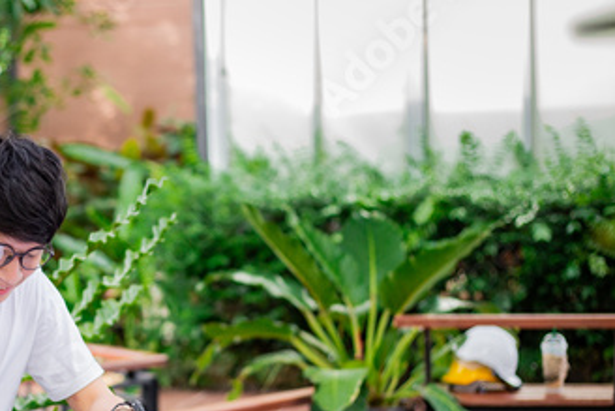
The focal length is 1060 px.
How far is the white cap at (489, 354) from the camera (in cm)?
454.7
